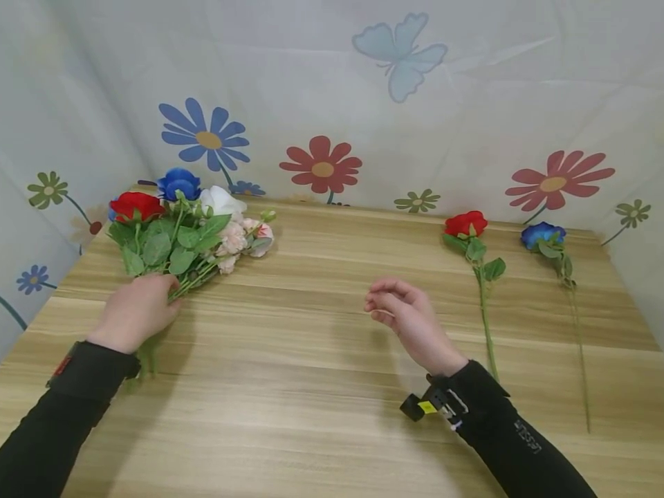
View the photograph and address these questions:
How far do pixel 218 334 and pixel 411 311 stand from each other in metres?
0.301

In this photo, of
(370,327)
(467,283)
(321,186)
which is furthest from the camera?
(321,186)

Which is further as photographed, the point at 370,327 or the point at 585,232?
the point at 585,232

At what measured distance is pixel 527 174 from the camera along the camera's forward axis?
60.1 centimetres

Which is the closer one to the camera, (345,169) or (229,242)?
(229,242)

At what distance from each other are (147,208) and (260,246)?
205 mm

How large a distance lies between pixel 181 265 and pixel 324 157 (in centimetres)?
31.3

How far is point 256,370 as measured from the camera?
0.492 m

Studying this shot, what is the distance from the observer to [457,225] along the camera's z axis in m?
0.663

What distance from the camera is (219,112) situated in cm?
55.7

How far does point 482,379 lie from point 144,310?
1.292 ft

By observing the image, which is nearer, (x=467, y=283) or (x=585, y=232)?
(x=467, y=283)

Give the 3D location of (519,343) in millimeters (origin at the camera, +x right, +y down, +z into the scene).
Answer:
(299, 167, 535)

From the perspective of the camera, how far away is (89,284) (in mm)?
559

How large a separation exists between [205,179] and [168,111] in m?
0.162

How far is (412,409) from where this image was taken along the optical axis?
0.405 metres

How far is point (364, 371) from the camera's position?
0.499m

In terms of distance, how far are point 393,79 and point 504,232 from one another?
44.6 centimetres

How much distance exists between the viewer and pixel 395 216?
0.714m

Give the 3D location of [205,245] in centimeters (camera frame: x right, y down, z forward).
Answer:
(-19.9, -0.7, 53.9)

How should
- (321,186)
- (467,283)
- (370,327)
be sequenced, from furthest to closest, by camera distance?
(321,186)
(467,283)
(370,327)

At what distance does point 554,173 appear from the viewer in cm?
59.0

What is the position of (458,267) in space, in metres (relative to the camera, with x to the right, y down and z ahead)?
(0.238, 0.039, 0.633)
